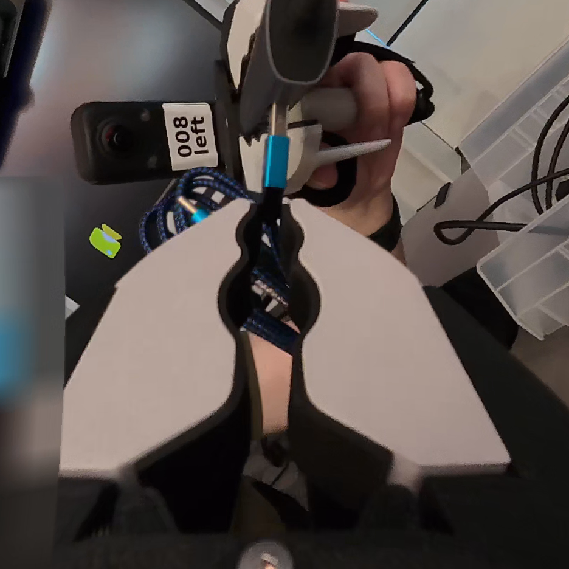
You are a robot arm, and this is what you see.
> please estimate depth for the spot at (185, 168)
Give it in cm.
around 28.3 cm
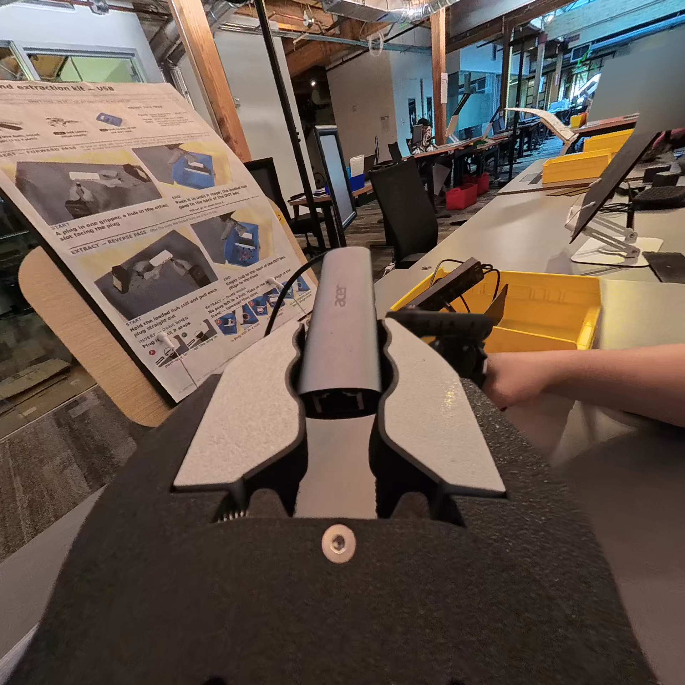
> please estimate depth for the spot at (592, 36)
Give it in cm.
around 479.5 cm
